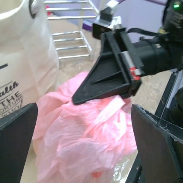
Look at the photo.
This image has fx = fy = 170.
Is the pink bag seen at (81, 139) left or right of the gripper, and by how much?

0.5 cm to the left

